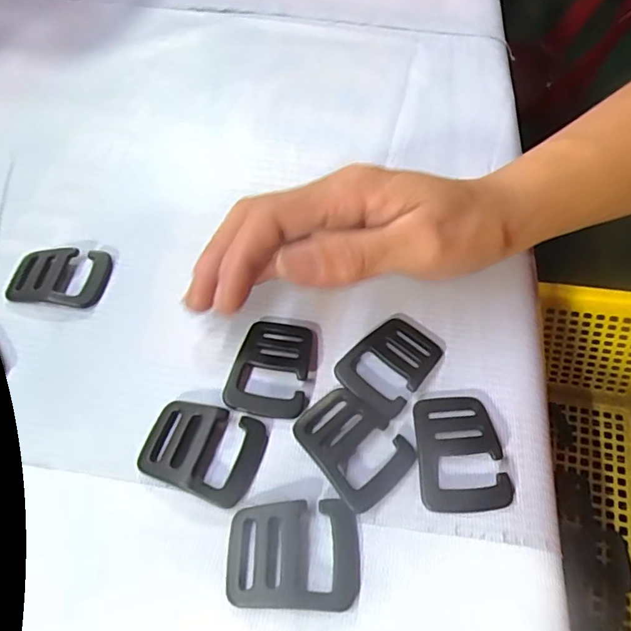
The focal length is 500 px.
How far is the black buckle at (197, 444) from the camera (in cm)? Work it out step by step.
Edge pixels: (153, 426), (257, 471)
Physical size ≈ 4.4 cm
Apparent size = √((257 − 153)² + (471 − 426)²) = 113 px
Distance from the camera = focal length × physical size ÷ apparent size = 500 × 4.4 ÷ 113 = 19.5 cm
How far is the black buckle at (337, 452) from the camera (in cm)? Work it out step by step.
Edge pixels: (311, 406), (392, 488)
Physical size ≈ 4.5 cm
Apparent size = √((392 − 311)² + (488 − 406)²) = 115 px
Distance from the camera = focal length × physical size ÷ apparent size = 500 × 4.5 ÷ 115 = 19.6 cm
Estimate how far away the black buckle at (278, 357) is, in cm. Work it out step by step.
Edge pixels: (281, 323), (261, 417)
Physical size ≈ 4.1 cm
Apparent size = √((281 − 261)² + (417 − 323)²) = 96 px
Distance from the camera = focal length × physical size ÷ apparent size = 500 × 4.1 ÷ 96 = 21.4 cm
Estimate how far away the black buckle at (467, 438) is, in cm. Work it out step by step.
Edge pixels: (463, 396), (463, 513)
Physical size ≈ 4.5 cm
Apparent size = 513 − 396 = 117 px
Distance from the camera = focal length × physical size ÷ apparent size = 500 × 4.5 ÷ 117 = 19.2 cm
